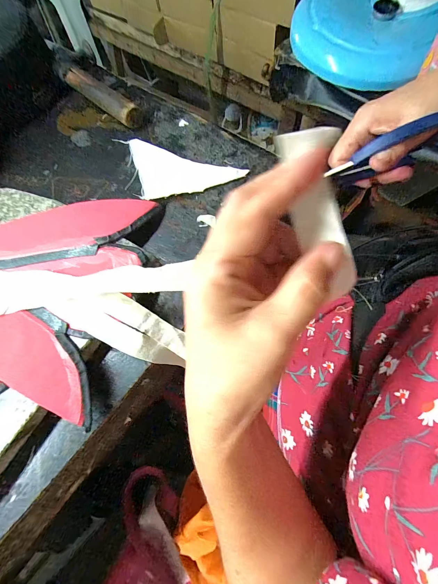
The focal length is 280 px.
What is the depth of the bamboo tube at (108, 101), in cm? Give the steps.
Edge pixels: (66, 71), (142, 123)
Physical size ~ 12.6 cm
Size in the image = sqrt((142 - 66)**2 + (123 - 71)**2) = 92 px
Distance from the camera = focal length * physical size / size in the image = 280 * 12.6 / 92 = 38.3 cm
